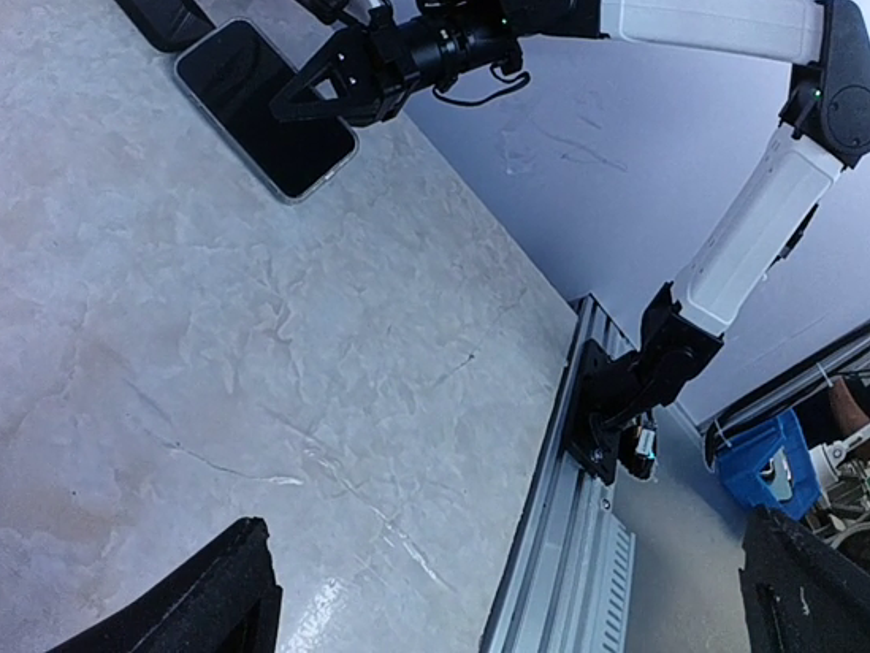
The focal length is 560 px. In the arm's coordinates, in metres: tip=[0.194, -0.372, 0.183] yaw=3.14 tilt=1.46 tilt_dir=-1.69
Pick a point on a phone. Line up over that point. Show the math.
Phone: at (233, 73)
Going straight down, the gripper lands at: (190, 651)
Offset right in the picture: about -0.145 m, after correcting for the viewing angle (in raw pixels, the point is right of the landing spot)
Offset up in the picture: about 0.357 m
Picture right, in the arm's axes = (cos(yaw), sin(yaw)) = (cos(3.14), sin(3.14)) = (-1.000, 0.002)
Picture up, in the arm's axes = (-sin(yaw), cos(yaw)) = (-0.002, -1.000)
Move = offset right * picture right + offset up * picture up = -0.145 * (-1.000, 0.002) + 0.357 * (-0.002, -1.000) = (0.144, -0.357) m
Target = tip + move = (0.194, -0.372) + (0.144, -0.357) = (0.338, -0.729) m
Distance to move = sqrt(0.144^2 + (-0.357)^2) = 0.385 m
Lined up before the move (within 0.02 m)? 0.385 >= 0.02, so no
